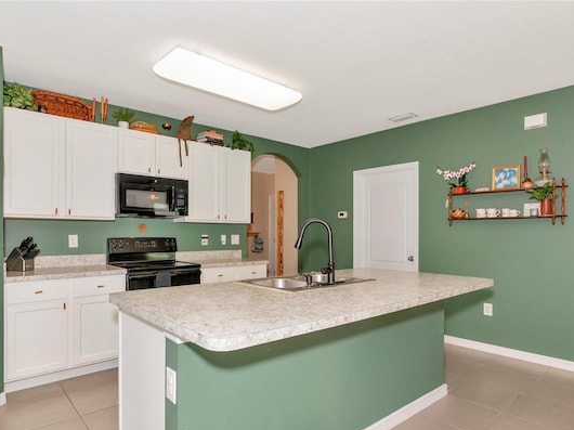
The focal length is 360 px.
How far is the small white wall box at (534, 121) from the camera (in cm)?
335.4
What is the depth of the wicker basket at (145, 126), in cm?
364.3
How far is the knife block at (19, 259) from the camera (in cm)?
290.2
